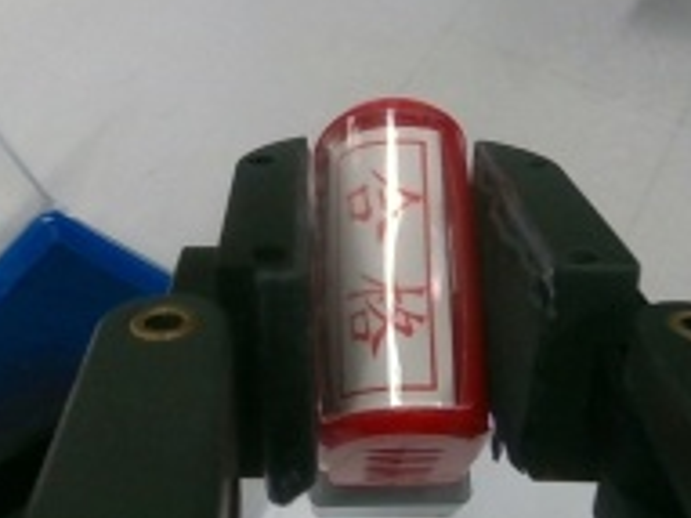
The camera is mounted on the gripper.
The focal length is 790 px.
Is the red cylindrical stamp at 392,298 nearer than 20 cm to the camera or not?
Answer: yep
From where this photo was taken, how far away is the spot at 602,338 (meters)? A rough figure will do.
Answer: 0.09
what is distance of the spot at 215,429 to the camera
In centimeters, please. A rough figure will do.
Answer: 7
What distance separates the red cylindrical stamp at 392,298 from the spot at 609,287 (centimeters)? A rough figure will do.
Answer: 3
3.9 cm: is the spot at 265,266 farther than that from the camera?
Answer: yep
